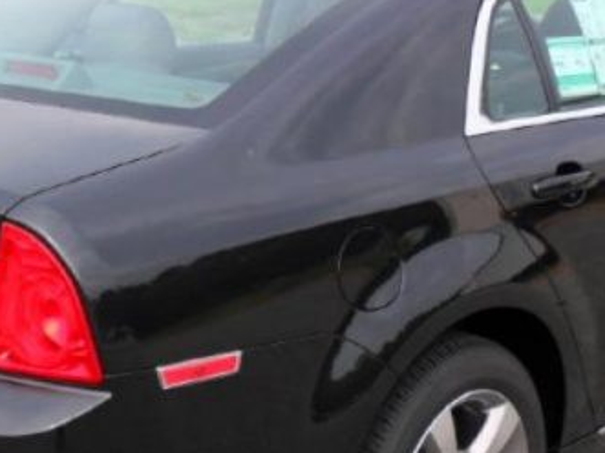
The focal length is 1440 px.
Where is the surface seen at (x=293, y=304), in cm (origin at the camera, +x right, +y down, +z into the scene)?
(-2, 15, 271)

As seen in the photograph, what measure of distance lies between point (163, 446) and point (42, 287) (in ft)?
1.15

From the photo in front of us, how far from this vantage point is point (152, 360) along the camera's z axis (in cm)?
253

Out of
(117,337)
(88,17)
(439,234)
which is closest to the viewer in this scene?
(117,337)

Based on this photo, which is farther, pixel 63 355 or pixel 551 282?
pixel 551 282

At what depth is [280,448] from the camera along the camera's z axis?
2.71 meters

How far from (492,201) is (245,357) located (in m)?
0.76

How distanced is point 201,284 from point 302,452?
40 cm

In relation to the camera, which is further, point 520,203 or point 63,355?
point 520,203

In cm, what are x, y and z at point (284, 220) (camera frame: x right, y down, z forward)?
(-3, -1, 274)

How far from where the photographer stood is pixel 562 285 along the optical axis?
10.7ft

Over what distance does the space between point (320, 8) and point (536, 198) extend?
2.12 ft

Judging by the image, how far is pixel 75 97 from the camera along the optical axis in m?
3.16

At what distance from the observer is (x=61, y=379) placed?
8.31 feet

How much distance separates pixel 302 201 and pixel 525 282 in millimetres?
635

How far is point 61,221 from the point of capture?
253cm

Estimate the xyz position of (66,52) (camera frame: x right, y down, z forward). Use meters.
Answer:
(-0.56, -0.42, 3.44)

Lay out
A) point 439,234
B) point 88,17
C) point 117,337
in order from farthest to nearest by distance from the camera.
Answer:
1. point 88,17
2. point 439,234
3. point 117,337

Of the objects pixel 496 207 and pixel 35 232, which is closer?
pixel 35 232

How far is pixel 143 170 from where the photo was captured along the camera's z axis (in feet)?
8.84

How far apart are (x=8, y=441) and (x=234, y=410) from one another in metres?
0.41

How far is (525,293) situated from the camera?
3.16 metres

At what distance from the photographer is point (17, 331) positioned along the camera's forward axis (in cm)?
256
